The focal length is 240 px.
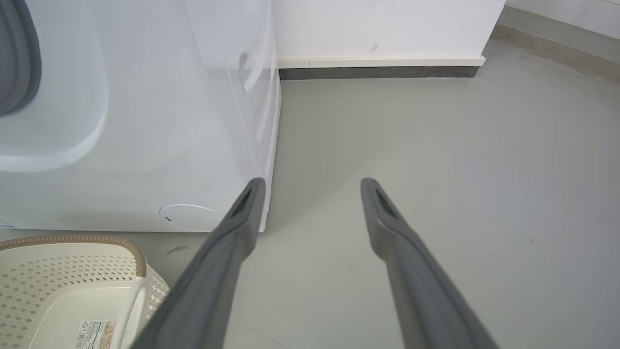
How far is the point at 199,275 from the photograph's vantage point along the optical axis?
0.067 meters

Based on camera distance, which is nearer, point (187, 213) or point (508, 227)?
point (187, 213)

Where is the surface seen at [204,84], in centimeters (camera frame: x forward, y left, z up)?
(21.6, 9.5, 8.1)

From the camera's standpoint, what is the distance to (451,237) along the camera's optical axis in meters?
0.488

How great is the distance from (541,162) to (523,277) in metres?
0.328

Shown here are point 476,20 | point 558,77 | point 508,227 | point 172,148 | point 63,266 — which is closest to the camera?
point 172,148

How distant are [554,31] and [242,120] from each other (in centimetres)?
129.1

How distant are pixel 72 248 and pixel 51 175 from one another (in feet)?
0.374

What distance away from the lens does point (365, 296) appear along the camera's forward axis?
42.8 centimetres

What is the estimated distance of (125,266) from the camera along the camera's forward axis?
1.262 ft

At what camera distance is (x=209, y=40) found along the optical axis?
0.723 feet

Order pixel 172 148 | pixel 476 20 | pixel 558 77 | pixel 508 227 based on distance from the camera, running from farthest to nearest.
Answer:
pixel 558 77, pixel 476 20, pixel 508 227, pixel 172 148

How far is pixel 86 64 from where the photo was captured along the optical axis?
21.5 cm

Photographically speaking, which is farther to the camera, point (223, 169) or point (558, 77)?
point (558, 77)

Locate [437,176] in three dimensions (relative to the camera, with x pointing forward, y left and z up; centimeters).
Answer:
(58.1, -30.3, -0.4)

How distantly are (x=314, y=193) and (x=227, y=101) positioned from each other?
0.336 metres

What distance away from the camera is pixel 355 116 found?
2.372ft

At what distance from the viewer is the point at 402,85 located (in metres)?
0.811

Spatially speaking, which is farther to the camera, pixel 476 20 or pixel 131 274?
pixel 476 20

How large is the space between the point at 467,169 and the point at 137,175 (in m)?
0.671

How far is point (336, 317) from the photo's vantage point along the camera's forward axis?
1.346ft

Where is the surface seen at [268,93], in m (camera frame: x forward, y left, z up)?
(0.535, 0.092, 0.181)

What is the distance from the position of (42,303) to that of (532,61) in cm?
155.2
